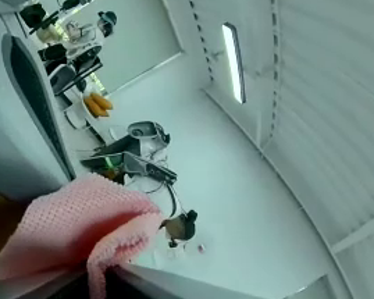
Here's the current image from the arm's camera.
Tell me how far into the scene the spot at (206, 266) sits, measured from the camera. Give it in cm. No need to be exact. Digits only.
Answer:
289
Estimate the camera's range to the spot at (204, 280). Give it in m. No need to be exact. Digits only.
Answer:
2.78
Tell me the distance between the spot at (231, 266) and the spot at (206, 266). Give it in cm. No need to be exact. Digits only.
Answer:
35
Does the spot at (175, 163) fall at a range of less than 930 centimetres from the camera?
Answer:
Yes.
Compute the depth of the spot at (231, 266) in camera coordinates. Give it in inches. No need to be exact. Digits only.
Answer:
113
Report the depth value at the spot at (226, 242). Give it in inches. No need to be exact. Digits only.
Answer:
120
